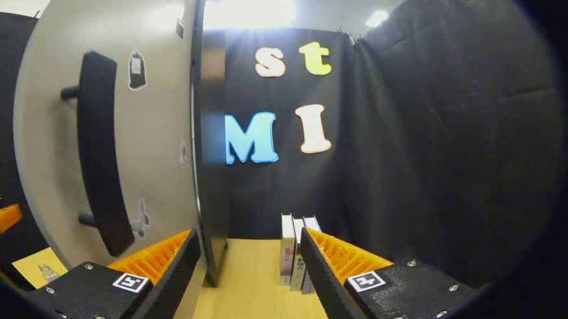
Guess how far the surface at (x=228, y=77) is from the lens. Use centimetres. Answer in a sentence.
Answer:
The distance from the camera to the surface at (x=228, y=77) comes out to 107.0 centimeters.
Guess how far the surface at (x=350, y=268) is from the lens. Use centimetres. Answer in a sentence.
Answer:
The distance from the camera to the surface at (x=350, y=268) comes out to 9.4 centimeters.
Guess how far the surface at (x=206, y=99) is from the lens. Use centimetres. Answer in a sentence.
Answer:
The distance from the camera to the surface at (x=206, y=99) comes out to 41.2 centimeters.
Guess how far the surface at (x=174, y=24) is from the lens. Use centimetres. Answer in a sentence.
Answer:
The distance from the camera to the surface at (x=174, y=24) comes out to 22.9 centimeters.
Guess how far the surface at (x=306, y=207) is from the lens. Use centimetres. Answer in a sentence.
Answer:
The distance from the camera to the surface at (x=306, y=207) comes out to 95.0 centimeters.
